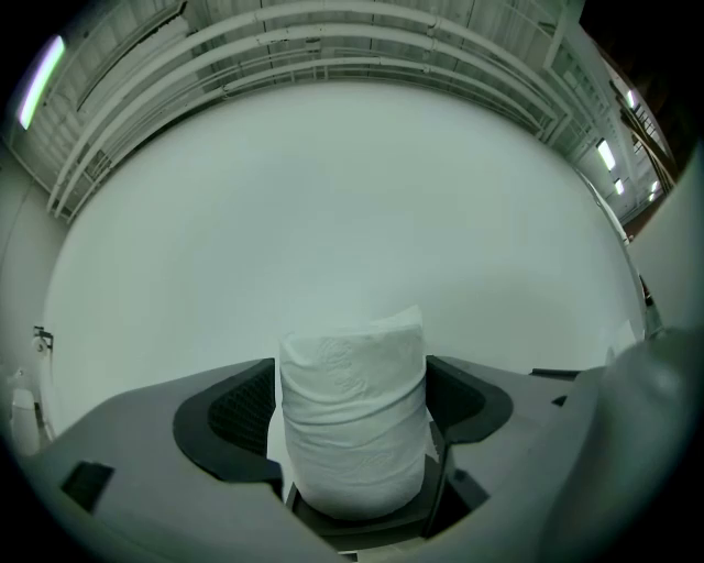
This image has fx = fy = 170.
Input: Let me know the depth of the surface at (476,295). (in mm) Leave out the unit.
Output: 178
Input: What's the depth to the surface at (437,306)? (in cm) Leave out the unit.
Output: 17.3
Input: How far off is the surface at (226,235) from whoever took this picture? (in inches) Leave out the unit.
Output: 8.0
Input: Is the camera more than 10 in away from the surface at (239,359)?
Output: no
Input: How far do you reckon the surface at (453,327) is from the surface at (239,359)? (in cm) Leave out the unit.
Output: 23.9
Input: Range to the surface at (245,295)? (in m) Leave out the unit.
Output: 0.174
